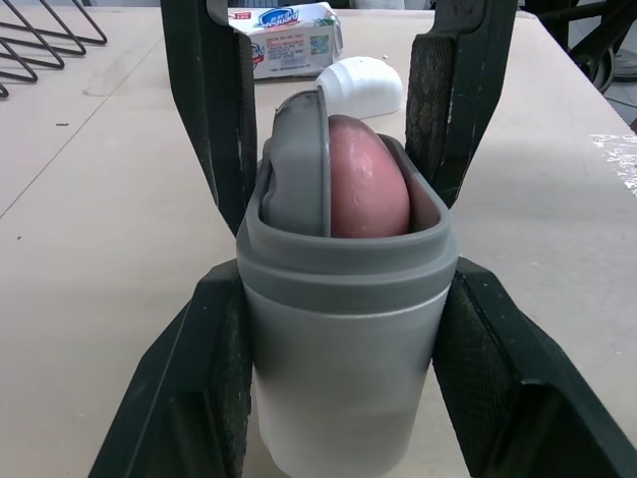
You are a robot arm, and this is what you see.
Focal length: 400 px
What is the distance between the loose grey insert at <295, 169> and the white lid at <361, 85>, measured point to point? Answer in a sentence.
They're about 23.0cm apart.
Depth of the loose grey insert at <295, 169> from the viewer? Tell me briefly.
Somewhere near 7.0cm.
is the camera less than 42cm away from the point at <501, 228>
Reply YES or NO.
YES
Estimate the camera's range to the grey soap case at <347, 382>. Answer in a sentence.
The grey soap case at <347, 382> sits about 7.3cm away.
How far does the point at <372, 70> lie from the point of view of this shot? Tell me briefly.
Looks like 28.2cm.
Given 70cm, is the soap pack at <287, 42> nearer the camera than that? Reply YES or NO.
YES
